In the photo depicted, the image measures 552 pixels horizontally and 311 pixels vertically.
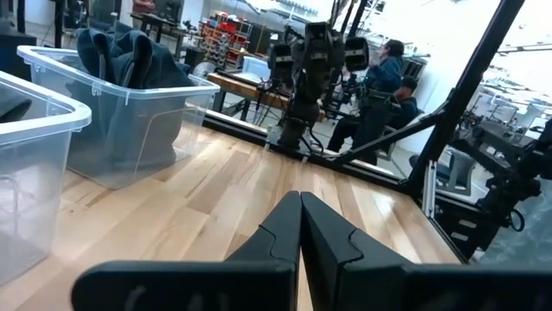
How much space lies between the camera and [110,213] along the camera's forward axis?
13.56 inches

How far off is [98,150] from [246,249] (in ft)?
1.295

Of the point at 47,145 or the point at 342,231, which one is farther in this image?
the point at 47,145

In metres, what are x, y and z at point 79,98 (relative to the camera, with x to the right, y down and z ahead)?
(-0.248, -0.075, 0.346)

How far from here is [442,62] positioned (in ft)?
14.054

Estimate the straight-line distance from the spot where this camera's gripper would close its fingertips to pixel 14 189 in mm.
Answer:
221

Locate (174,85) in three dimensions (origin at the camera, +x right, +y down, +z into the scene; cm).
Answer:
(-19.0, -13.3, 51.1)

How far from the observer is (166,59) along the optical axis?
49.3 centimetres

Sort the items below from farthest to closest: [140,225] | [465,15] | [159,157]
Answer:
[465,15] > [159,157] > [140,225]

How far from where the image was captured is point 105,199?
0.367m

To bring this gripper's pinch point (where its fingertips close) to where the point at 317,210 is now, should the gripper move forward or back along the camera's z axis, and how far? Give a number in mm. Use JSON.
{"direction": "back", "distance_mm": 21}

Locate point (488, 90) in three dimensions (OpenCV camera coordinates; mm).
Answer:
(3110, -1007, 4080)

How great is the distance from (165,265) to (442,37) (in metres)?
5.218

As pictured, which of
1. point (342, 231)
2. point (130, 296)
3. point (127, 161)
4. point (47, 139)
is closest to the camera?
point (130, 296)

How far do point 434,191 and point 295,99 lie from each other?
420 millimetres

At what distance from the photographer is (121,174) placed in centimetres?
39.2

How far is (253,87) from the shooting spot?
6.248 feet

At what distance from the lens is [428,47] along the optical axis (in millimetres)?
4291

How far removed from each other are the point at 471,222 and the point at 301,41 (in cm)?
67.4

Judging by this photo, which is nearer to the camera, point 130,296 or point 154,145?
point 130,296

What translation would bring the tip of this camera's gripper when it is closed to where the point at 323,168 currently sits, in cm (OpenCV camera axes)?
(11.5, 0.7, 65.6)

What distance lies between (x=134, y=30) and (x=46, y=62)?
0.111 metres

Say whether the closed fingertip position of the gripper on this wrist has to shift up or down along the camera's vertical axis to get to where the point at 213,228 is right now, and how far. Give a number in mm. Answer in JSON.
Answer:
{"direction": "down", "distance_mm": 77}

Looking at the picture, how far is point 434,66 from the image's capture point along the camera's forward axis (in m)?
4.298

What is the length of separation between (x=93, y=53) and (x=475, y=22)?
5.222 meters

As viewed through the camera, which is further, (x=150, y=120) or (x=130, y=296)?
(x=150, y=120)

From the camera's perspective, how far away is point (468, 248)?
78.3cm
